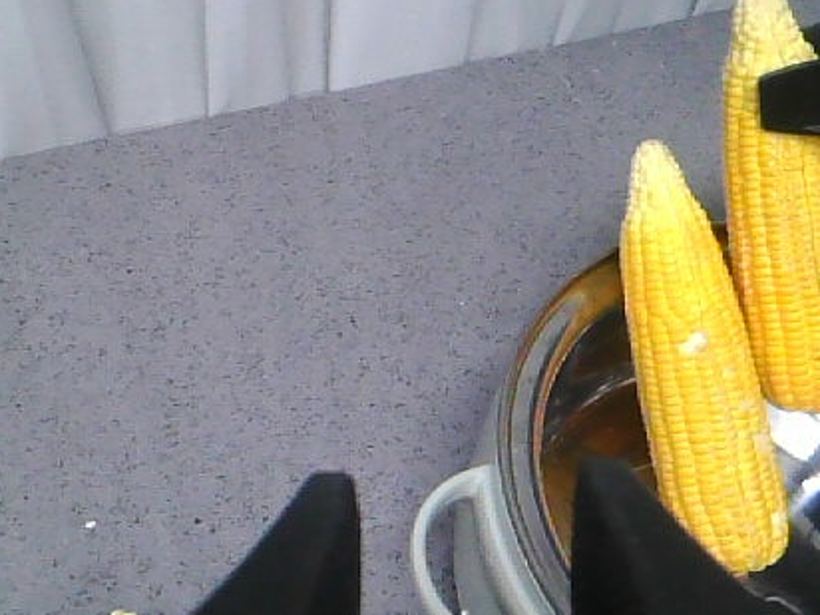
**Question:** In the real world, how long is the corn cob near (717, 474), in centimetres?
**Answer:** It comes to about 17.9 cm.

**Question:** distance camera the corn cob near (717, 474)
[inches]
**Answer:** Roughly 15.6 in.

